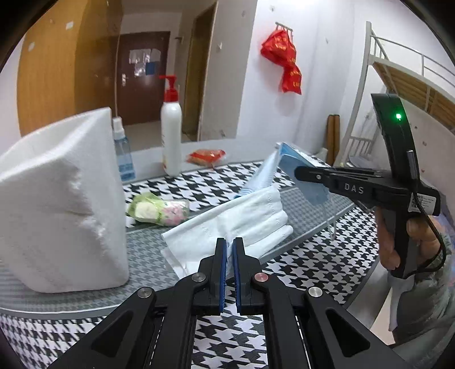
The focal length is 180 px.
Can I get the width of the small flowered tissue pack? 3.7 cm
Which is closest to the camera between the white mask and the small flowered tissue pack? the white mask
